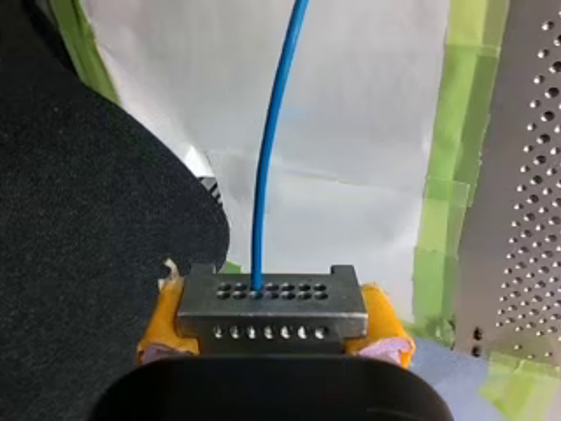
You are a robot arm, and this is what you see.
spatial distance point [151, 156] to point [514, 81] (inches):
15.8
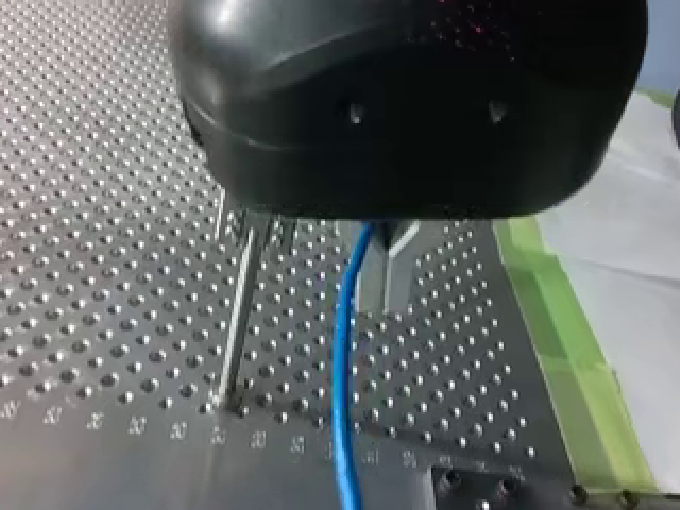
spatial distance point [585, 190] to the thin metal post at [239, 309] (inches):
17.8
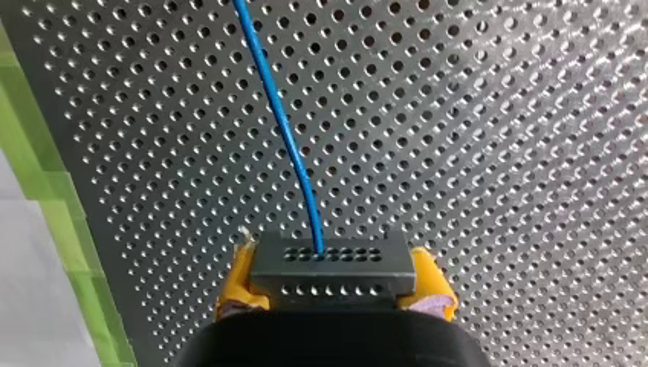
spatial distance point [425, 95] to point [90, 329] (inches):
16.7
